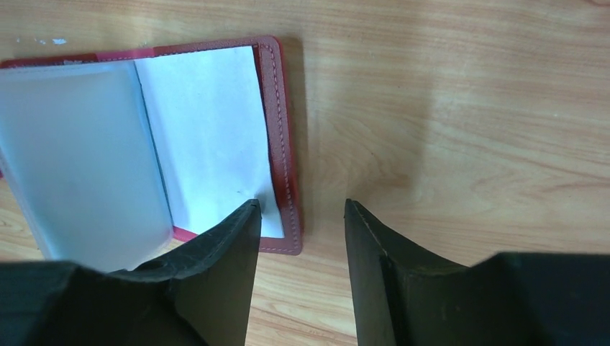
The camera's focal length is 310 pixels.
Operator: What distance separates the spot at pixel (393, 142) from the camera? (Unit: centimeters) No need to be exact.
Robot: About 13 cm.
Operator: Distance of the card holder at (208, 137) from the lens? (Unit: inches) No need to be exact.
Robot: About 6 in.
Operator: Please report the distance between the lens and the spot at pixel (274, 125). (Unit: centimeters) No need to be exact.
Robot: About 14 cm.
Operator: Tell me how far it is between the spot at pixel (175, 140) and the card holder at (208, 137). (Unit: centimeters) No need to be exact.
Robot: About 2 cm.
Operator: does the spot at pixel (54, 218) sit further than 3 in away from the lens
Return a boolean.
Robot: True
